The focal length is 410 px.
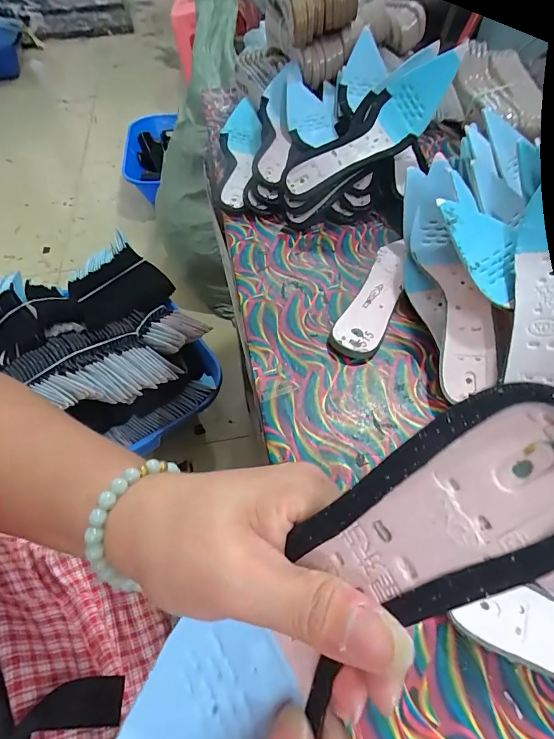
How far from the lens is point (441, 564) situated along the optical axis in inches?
4.94

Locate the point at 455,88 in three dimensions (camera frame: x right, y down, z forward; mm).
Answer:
(273, -428, 625)

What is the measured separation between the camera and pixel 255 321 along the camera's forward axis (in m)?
0.408

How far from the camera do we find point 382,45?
645 millimetres

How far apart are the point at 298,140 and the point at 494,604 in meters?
0.581

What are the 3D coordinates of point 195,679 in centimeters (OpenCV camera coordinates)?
(-3.4, 12.8, 16.8)

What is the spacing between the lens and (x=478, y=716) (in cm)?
22.9

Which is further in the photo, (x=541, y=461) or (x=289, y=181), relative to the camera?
(x=289, y=181)

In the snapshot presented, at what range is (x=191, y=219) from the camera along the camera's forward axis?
1269mm

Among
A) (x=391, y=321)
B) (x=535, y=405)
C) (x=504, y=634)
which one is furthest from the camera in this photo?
(x=391, y=321)

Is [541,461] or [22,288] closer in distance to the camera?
[541,461]

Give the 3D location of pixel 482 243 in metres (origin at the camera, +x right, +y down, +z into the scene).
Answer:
(0.171, -0.105, 0.340)

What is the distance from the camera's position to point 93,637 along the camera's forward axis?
0.305 metres

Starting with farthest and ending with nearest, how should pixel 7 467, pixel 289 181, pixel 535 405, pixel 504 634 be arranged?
pixel 289 181, pixel 504 634, pixel 7 467, pixel 535 405

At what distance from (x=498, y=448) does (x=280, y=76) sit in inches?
26.00

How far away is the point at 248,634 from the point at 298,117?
2.045 ft

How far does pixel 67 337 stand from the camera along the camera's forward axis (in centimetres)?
96.7

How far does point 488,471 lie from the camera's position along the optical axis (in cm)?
12.4

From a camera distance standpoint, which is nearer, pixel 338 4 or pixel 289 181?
pixel 289 181

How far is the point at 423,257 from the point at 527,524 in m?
0.328

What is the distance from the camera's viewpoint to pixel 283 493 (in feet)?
0.511

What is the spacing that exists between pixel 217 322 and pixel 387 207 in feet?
2.984

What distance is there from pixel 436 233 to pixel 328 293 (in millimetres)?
119
